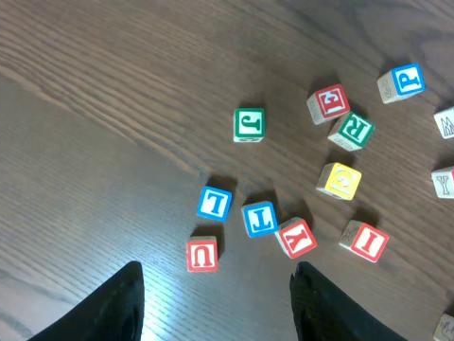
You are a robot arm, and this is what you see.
wrist view, how much up or down to line the jaws with the cube at x=400, y=83 (cm)? Just the number. Positive means up.
Answer: 1.4
Distance of the cube at x=400, y=83 from the lens (cm)? Just the number.
Answer: 31.6
From this vantage point, how far off is the blue block at x=216, y=198 (cm)? Just the number.
Answer: 30.9
Which way is the cube at x=400, y=83 from the fingertips, left or right, and how far (cm)? Just the number. Use signs: + is right.
Answer: 19.3
